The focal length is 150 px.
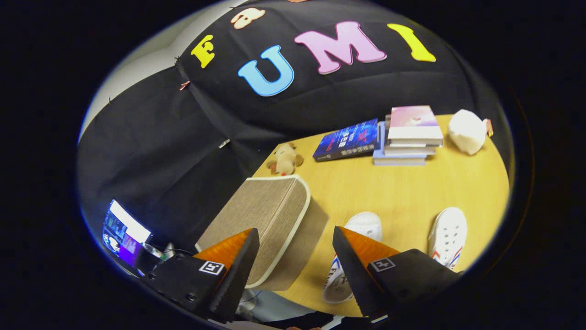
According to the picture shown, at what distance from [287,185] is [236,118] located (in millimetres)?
989

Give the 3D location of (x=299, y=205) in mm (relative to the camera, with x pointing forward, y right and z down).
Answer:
(264, 3, 71)

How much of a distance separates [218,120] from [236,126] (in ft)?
0.568

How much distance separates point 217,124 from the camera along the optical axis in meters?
1.040

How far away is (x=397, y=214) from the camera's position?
273mm

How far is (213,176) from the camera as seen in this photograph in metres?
1.028

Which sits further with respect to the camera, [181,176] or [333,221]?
[181,176]

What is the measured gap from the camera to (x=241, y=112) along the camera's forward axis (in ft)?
3.131

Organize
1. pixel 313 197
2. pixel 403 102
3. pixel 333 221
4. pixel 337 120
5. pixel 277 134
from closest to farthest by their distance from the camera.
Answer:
pixel 333 221, pixel 313 197, pixel 403 102, pixel 337 120, pixel 277 134

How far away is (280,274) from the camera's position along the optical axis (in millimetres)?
217

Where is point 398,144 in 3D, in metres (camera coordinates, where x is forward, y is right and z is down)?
(0.347, 0.285, -0.085)

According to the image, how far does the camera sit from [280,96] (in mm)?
772

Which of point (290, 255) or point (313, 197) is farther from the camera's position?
point (313, 197)

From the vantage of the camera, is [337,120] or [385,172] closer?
[385,172]

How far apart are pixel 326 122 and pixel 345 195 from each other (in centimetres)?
56.7

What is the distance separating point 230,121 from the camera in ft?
3.404

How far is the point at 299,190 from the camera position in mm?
273

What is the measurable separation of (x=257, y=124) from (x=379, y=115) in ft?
2.604

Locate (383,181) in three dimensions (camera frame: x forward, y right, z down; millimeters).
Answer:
(369, 241, 33)

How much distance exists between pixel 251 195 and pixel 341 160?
1.186 ft

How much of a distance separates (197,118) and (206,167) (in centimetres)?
46.3

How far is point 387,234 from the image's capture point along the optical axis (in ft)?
0.822

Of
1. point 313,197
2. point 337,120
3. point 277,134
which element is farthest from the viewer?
point 277,134
